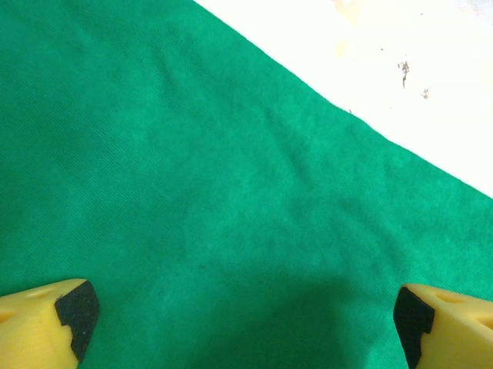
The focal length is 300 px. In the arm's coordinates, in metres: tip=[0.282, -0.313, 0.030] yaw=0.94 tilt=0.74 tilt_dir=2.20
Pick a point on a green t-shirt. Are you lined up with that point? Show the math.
Green t-shirt: pixel (232, 177)
Going straight down, the gripper lands at: (234, 293)
Offset right in the picture ~ -0.002 m
Offset up in the picture ~ 0.042 m
Picture right, in the arm's axes = (cos(yaw), sin(yaw)) = (cos(0.94), sin(0.94)) = (0.590, 0.808)
Picture up, in the arm's axes = (-sin(yaw), cos(yaw)) = (-0.808, 0.590)
Move = offset right * picture right + offset up * picture up = -0.002 * (0.590, 0.808) + 0.042 * (-0.808, 0.590) = (-0.035, 0.023) m
New position = tip + move = (0.282, -0.313) + (-0.035, 0.023) = (0.247, -0.290) m
Distance to move = sqrt((-0.035)**2 + 0.023**2) = 0.042 m
Lined up (within 0.02 m)? 0.042 >= 0.02, so no
